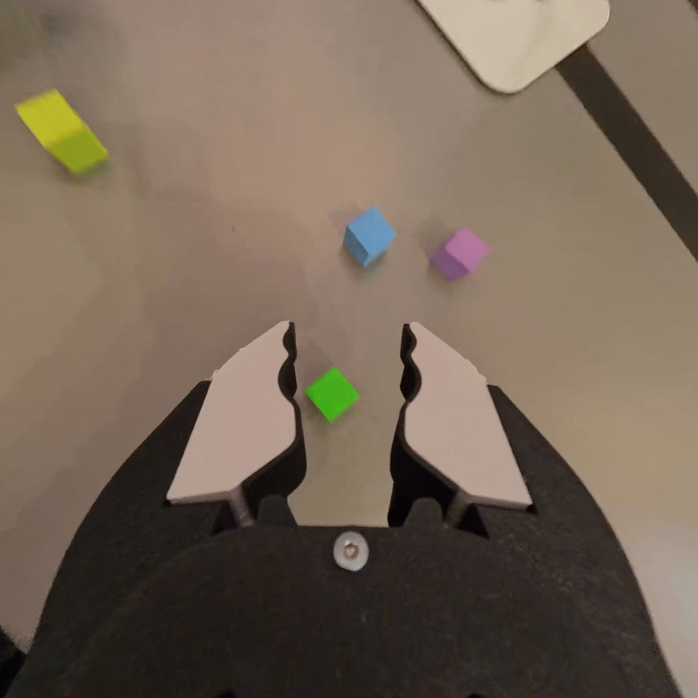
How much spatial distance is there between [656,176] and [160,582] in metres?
0.43

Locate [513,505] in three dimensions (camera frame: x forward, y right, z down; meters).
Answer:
(0.060, 0.034, 0.032)

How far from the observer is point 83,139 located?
0.18 m

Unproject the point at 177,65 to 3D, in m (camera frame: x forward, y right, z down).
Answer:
(0.214, -0.125, -0.206)

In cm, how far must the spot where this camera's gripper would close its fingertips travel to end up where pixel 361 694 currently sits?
11.9

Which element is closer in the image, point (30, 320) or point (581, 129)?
point (30, 320)

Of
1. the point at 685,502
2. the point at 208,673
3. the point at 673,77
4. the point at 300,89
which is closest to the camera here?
the point at 208,673

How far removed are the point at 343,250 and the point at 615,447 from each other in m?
0.27

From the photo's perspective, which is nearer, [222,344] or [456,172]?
[222,344]

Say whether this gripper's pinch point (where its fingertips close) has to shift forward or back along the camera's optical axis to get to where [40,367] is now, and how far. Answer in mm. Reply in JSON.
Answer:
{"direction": "forward", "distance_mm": 42}

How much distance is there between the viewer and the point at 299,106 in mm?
225

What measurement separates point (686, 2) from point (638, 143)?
0.17m

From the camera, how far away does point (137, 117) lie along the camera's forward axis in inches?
8.12

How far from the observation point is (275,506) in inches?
2.30

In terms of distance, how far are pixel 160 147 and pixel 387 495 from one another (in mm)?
296

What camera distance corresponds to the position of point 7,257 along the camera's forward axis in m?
0.19

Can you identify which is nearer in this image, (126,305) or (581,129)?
(126,305)

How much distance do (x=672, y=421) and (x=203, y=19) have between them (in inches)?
19.54

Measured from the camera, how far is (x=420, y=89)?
0.24 meters

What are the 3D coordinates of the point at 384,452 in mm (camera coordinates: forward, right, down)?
(214, 26, 75)

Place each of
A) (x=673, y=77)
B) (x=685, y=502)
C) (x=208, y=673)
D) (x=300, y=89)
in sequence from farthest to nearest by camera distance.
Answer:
(x=673, y=77), (x=685, y=502), (x=300, y=89), (x=208, y=673)

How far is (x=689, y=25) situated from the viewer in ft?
0.96

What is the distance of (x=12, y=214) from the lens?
18.9 cm

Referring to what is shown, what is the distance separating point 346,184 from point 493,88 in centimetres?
16.0

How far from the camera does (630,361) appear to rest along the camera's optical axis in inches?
9.86

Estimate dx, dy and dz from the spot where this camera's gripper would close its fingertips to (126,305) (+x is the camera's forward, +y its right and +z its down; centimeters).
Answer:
(5.2, -14.9, -1.9)

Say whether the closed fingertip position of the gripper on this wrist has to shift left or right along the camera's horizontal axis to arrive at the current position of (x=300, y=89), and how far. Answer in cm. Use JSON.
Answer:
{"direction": "left", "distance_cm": 3.8}
